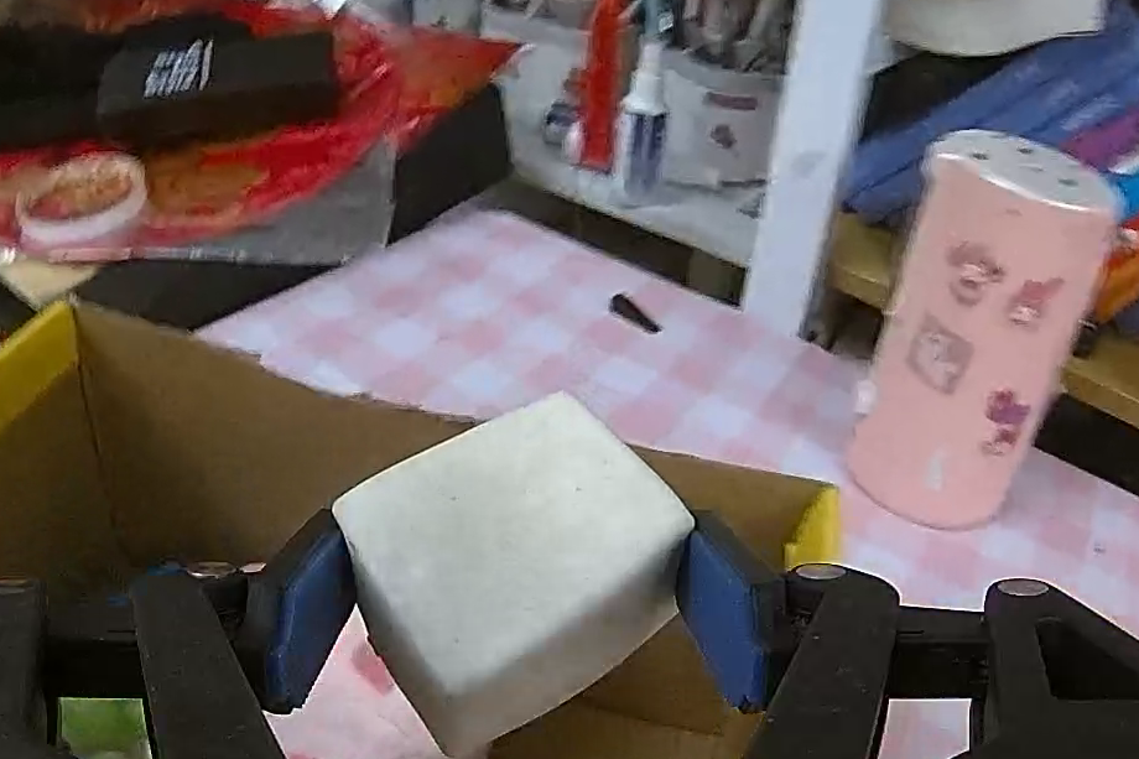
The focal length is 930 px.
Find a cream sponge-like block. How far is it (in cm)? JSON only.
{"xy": [519, 550], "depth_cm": 12.5}
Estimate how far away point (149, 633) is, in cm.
8.3
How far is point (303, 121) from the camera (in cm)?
56.4
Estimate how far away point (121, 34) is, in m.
0.588
